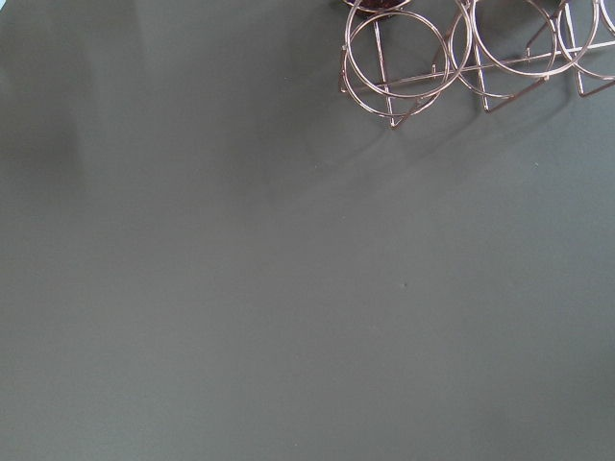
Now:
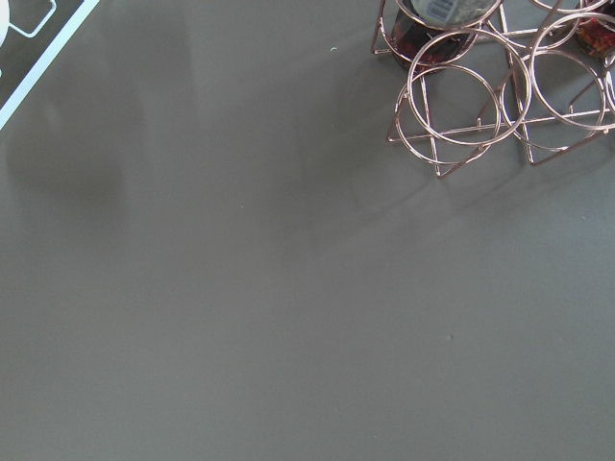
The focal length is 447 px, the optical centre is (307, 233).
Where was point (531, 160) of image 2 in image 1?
[486, 107]
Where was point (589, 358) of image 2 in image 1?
[539, 300]
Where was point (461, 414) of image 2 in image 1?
[416, 355]
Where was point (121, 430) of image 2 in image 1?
[98, 382]
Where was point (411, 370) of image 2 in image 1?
[369, 316]
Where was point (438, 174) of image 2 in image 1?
[392, 124]
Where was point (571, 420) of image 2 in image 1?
[520, 357]
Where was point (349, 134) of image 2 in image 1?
[302, 87]
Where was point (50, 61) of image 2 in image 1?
out of view
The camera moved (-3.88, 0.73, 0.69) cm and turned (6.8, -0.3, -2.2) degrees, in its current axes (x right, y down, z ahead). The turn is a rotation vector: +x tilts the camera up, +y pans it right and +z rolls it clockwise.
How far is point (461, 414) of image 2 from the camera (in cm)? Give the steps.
Same point in image 1: (416, 355)
Lens distortion: small
Without the rotation = (416, 355) rotated by (-6.8, 0.3, 2.2) degrees = (417, 419)
Parallax in x = 417 - 461 = -44 px
Pixels from centre = 417 - 307 = 110 px
Depth = (focal length × move right - pixels from centre × move ahead) / parallax = (447 × (-3.88) - 110 × 0.69) / (-44) = (-1734.36 - 75.9) / (-44) = -1810.26 / (-44) = 41.1 cm
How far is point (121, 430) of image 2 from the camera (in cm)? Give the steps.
Same point in image 1: (98, 382)
Lens distortion: small
Without the rotation = (98, 382) rotated by (-6.8, 0.3, 2.2) degrees = (84, 435)
Parallax in x = 84 - 121 = -37 px
Pixels from centre = 84 - 307 = -223 px
Depth = (focal length × move right - pixels from centre × move ahead) / parallax = (447 × (-3.88) - (-223) × 0.69) / (-37) = (-1734.36 - (-153.87)) / (-37) = -1580.49 / (-37) = 42.7 cm
